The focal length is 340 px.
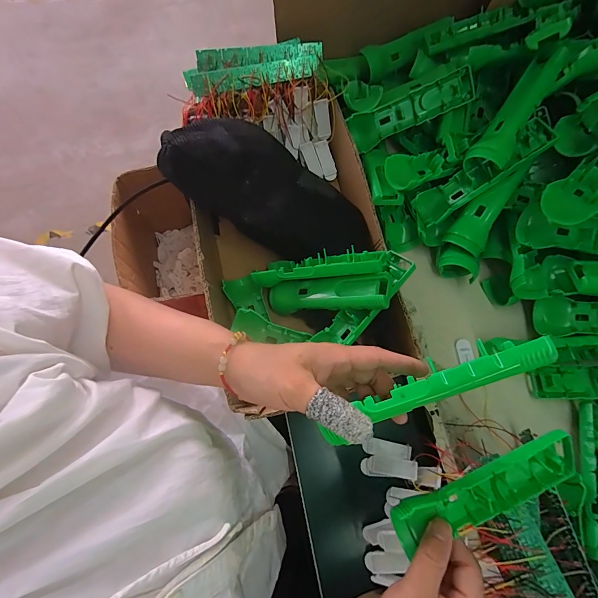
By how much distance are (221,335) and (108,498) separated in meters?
0.125

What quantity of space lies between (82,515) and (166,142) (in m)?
0.364

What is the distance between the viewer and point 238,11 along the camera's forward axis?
141.9cm

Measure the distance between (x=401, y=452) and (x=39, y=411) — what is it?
38.1 cm

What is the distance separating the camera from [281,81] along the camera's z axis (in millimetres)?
463

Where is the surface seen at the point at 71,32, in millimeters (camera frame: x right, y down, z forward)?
(-812, -951, 1225)

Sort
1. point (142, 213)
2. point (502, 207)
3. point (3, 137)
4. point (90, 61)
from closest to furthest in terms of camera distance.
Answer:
point (502, 207)
point (142, 213)
point (3, 137)
point (90, 61)

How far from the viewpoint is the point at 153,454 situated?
23.6 cm

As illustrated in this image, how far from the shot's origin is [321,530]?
49.6 centimetres

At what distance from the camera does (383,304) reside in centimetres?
36.9

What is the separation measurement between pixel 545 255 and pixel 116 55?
5.165 ft

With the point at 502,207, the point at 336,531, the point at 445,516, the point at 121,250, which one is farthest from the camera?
the point at 121,250

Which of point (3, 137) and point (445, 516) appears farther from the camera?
point (3, 137)

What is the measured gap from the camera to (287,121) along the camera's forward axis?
1.563ft

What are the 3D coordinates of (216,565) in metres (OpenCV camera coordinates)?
(-0.057, 0.182, 0.234)

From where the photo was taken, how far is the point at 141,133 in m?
1.261

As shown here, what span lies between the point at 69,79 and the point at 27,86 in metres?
0.131

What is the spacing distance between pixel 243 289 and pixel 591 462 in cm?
44.7

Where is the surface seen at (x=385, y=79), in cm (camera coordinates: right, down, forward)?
(13.1, -33.1, 51.8)

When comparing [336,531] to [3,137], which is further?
[3,137]

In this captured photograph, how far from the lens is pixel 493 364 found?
217 mm

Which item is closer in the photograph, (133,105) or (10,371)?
(10,371)

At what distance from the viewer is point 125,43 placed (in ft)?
4.251
